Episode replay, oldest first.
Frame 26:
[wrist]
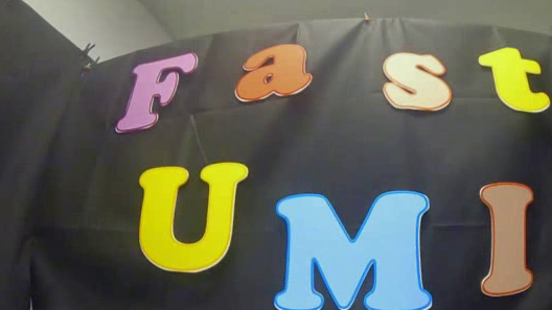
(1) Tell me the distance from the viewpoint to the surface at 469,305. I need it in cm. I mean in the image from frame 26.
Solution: 57.0
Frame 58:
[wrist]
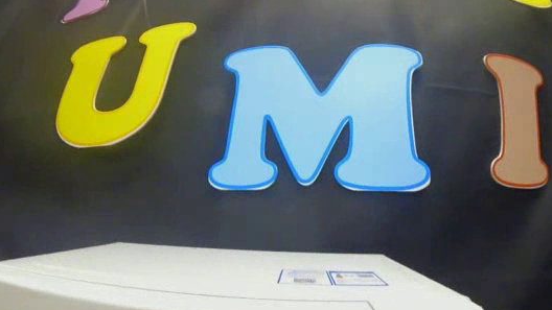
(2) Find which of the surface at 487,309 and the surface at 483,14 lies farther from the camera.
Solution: surface at 483,14
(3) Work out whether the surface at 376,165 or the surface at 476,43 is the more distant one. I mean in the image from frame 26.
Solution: surface at 476,43
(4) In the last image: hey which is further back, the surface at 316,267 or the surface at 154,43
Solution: surface at 154,43
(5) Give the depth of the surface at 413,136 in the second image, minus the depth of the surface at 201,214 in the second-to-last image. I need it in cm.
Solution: -31.1
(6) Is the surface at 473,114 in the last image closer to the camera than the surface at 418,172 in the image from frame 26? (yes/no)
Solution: Yes
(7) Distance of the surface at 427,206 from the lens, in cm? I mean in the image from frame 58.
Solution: 48.2
